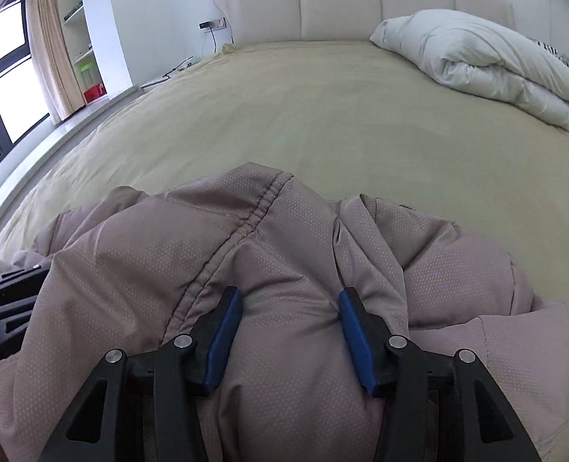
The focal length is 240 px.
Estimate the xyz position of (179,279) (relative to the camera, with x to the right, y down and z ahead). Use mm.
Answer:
(-57, 26, 123)

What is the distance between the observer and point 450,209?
228 millimetres

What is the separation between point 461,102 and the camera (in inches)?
17.02

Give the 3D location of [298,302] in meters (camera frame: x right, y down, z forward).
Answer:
(0.007, 0.035, 0.115)

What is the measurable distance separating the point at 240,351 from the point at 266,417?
0.030 metres

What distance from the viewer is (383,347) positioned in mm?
72

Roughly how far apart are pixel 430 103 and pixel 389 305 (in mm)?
533

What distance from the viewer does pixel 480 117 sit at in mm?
379

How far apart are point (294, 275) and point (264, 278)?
1.6cm

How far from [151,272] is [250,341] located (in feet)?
0.231

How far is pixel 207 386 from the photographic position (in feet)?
0.200

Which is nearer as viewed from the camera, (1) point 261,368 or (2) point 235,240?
(1) point 261,368

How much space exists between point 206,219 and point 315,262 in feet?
0.228

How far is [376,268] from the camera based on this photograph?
0.119m

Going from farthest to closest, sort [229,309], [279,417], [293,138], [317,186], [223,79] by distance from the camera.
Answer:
[223,79] → [293,138] → [317,186] → [229,309] → [279,417]

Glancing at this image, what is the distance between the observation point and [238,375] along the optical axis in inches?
3.20

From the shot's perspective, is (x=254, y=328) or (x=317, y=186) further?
(x=317, y=186)

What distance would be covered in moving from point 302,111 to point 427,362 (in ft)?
1.437

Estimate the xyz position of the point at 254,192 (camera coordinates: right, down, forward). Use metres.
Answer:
(-0.018, -0.024, 0.148)

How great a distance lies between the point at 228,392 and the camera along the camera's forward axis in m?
0.076

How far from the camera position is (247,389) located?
0.078 m

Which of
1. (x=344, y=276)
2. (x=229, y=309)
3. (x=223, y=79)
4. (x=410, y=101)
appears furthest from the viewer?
(x=223, y=79)

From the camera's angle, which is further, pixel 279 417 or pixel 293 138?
pixel 293 138
